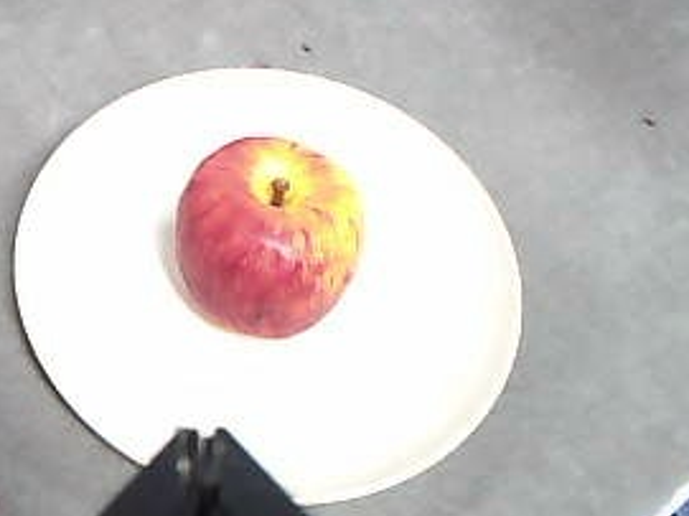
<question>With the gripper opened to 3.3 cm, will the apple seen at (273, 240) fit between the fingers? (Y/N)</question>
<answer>N</answer>
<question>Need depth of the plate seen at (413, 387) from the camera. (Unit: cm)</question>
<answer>About 45.4 cm</answer>
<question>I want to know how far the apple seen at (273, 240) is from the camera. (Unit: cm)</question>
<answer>About 43.2 cm</answer>
